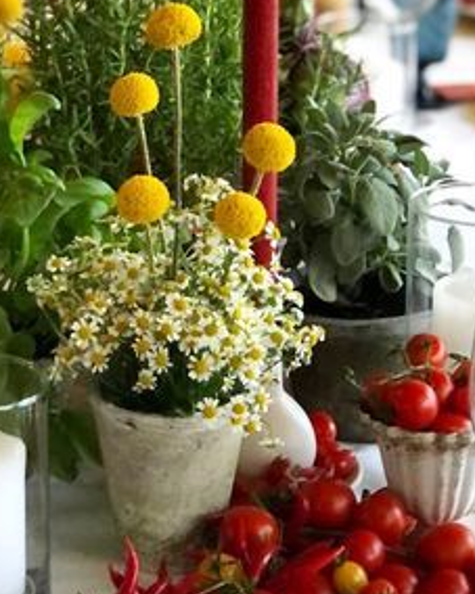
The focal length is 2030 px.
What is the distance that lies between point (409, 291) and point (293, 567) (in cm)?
33

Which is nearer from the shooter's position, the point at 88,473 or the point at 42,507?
the point at 42,507

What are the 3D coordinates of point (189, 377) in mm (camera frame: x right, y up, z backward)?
(-33, -56, -1407)

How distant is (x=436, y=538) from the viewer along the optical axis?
1.43 meters

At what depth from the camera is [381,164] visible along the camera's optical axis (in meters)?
1.65

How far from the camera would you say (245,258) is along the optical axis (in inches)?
54.3

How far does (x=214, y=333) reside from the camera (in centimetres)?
135

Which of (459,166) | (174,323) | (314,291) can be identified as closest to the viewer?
(174,323)

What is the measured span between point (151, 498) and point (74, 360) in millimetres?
131

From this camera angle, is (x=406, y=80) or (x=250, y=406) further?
(x=406, y=80)

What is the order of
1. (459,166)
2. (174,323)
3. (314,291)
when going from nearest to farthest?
(174,323)
(314,291)
(459,166)

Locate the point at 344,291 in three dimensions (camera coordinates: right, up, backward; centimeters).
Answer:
(9, 0, -168)

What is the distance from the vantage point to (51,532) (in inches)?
60.0

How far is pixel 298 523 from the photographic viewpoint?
57.3 inches

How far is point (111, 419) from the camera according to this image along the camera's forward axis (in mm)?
1436

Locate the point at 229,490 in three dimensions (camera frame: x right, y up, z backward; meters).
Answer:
(-0.01, -0.14, -1.47)

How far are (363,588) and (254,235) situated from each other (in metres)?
0.26

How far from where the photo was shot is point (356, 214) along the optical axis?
1632 millimetres

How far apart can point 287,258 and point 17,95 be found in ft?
0.90

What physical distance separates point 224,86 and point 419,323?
26cm

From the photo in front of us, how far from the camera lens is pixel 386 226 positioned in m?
1.63

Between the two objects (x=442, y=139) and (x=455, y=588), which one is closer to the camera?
(x=455, y=588)

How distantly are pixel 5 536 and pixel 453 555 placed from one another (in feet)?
1.02
